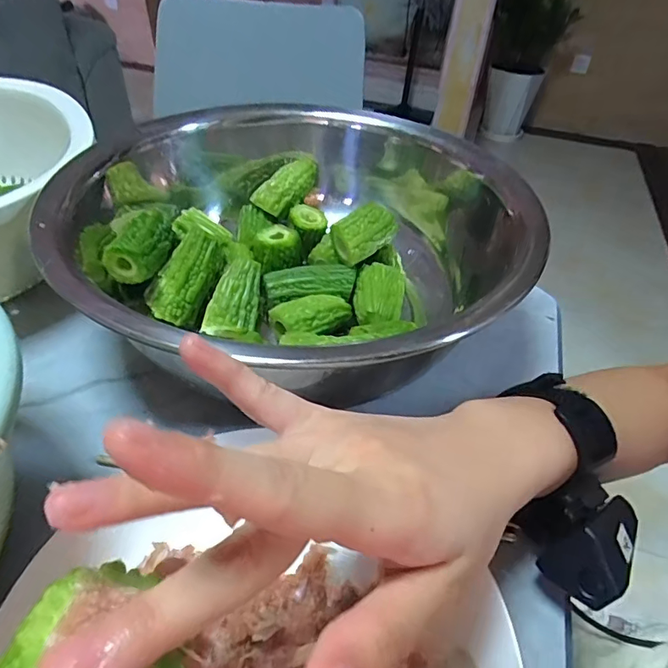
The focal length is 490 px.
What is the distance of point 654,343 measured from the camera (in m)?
1.61

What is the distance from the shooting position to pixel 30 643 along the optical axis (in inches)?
4.49

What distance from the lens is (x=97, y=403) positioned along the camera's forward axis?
0.32m

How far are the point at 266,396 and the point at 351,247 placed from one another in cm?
22.2

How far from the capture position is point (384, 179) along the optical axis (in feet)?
1.64

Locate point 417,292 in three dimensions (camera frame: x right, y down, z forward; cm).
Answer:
(7.1, -3.5, 41.7)

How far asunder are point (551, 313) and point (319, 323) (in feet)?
0.67

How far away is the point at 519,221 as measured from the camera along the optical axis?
349 millimetres

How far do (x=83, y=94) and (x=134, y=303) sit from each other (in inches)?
73.93

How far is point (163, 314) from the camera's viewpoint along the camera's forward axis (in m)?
0.36

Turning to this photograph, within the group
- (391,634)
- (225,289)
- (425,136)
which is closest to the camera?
(391,634)

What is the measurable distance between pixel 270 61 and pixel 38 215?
110.6cm

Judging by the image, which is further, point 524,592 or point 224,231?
point 224,231

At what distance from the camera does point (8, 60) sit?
152.2 cm

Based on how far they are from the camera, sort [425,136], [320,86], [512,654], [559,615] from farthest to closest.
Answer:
[320,86] > [425,136] > [559,615] > [512,654]

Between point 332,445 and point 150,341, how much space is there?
104 mm

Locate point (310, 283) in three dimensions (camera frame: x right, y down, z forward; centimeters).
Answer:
(-1.8, -3.9, 37.8)

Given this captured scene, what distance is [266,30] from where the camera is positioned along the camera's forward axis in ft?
3.64

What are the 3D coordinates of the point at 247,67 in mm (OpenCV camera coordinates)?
(-224, -693, 1268)

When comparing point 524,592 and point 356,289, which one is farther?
point 356,289

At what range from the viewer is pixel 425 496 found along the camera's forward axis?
146 mm

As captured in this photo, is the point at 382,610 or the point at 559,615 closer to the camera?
the point at 382,610

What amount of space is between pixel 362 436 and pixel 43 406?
0.806 ft
